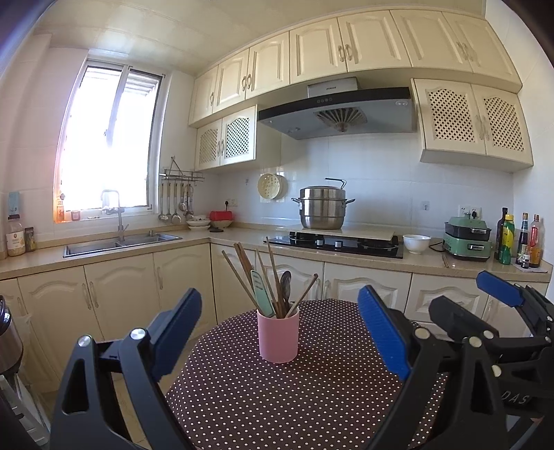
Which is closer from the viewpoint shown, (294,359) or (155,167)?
(294,359)

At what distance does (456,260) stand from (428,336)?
1.01 metres

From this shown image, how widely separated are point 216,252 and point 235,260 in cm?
18.1

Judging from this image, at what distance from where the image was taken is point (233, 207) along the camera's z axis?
2.08m

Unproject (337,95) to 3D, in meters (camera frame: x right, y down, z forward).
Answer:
(0.301, -0.695, 0.898)

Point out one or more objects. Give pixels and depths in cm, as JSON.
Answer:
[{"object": "polka-dot table", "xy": [277, 408], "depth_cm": 25.2}]

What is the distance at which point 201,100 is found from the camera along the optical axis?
62.94 inches

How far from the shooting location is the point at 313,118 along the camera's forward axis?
3.828ft

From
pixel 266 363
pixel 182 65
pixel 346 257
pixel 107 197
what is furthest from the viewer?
pixel 182 65

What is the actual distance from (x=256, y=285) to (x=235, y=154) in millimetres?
1390

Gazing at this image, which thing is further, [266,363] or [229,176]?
[229,176]

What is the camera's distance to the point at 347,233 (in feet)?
3.64

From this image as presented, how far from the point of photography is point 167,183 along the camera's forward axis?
164.7cm

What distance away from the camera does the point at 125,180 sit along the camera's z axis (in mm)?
1399

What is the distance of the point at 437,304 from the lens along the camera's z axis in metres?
0.10

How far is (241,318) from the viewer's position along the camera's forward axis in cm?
55.3

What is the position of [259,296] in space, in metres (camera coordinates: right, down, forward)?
(-0.039, 0.127, 0.406)

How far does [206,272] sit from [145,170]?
3.523 ft
